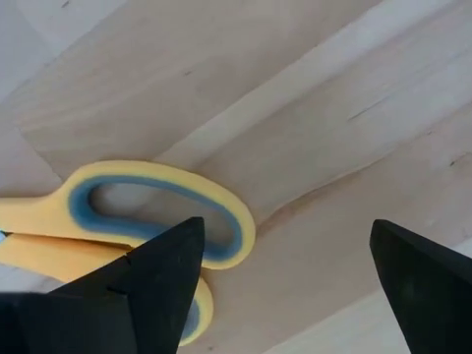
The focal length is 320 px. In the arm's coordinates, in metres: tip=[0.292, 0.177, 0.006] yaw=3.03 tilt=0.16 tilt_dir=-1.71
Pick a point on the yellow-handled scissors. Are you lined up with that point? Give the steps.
Yellow-handled scissors: at (56, 215)
Spot straight below the gripper: (285, 223)
Offset right in the picture ≈ -0.084 m
Offset up in the picture ≈ 0.006 m
Picture right, in the arm's axes = (cos(yaw), sin(yaw)) = (cos(3.03), sin(3.03)) = (-0.994, 0.111)
Picture up, in the arm's axes = (-sin(yaw), cos(yaw)) = (-0.111, -0.994)
Move = offset right × picture right + offset up × picture up = -0.084 × (-0.994, 0.111) + 0.006 × (-0.111, -0.994) = (0.083, -0.015) m
Goal = tip + move = (0.292, 0.177) + (0.083, -0.015) = (0.375, 0.162) m
Distance to move = √(0.083² + (-0.015)²) = 0.084 m
Lined up (within 0.02 m)? 0.084 ≥ 0.02, so no
